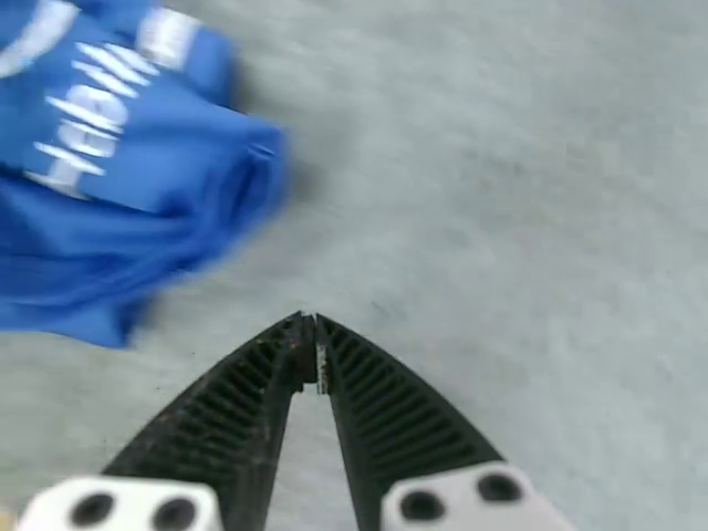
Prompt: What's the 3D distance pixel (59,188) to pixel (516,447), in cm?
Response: 26.9 centimetres

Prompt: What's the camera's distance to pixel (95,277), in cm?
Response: 20.5 centimetres

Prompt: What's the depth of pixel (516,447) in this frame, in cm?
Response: 29.4 centimetres

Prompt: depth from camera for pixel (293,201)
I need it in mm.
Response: 235 millimetres

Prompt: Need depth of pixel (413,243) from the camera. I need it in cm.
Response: 25.2 centimetres

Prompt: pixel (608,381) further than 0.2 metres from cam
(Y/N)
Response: Y

